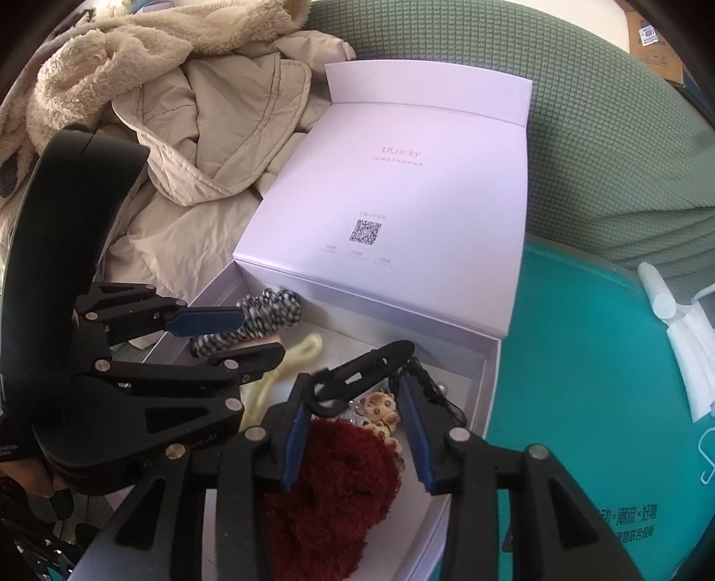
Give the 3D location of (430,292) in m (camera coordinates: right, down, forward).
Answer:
(0.048, -0.011, 0.171)

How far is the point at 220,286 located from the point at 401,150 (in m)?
0.20

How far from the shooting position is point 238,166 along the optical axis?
23.3 cm

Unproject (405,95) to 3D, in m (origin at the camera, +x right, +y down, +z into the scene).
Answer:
(0.054, -0.230, 0.226)

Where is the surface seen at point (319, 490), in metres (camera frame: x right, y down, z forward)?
(-0.015, 0.076, 0.097)

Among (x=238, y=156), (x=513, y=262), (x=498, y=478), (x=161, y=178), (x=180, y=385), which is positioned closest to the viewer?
(x=498, y=478)

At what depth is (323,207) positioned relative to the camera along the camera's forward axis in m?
0.21

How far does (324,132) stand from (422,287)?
203 millimetres

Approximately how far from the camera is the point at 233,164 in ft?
0.76

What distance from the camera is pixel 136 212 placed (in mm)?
217

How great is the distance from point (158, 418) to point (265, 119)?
0.32 meters

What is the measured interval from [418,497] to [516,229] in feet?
0.64

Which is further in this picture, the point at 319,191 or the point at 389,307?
the point at 319,191

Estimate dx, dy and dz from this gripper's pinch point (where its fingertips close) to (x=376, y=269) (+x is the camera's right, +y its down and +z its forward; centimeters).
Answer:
(1.3, -6.3, 5.6)

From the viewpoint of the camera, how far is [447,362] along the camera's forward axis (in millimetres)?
194

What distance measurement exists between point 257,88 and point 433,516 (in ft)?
1.41

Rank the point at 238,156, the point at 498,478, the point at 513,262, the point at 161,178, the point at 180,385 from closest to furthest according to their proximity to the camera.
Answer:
1. the point at 498,478
2. the point at 180,385
3. the point at 513,262
4. the point at 161,178
5. the point at 238,156

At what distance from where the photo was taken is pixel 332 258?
196 mm

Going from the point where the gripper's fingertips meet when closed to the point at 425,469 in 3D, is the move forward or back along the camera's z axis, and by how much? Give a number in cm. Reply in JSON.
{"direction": "back", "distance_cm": 6.1}

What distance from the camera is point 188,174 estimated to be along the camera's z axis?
19.0 centimetres

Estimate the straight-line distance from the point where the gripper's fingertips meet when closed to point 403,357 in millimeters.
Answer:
60

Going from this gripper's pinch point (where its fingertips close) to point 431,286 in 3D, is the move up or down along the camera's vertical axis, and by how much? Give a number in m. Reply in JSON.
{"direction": "up", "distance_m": 0.051}

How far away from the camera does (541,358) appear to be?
19.9 cm

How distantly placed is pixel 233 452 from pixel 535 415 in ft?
0.69

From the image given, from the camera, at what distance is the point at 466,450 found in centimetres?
6.8

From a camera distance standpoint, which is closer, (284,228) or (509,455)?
(509,455)

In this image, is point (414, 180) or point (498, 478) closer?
point (498, 478)
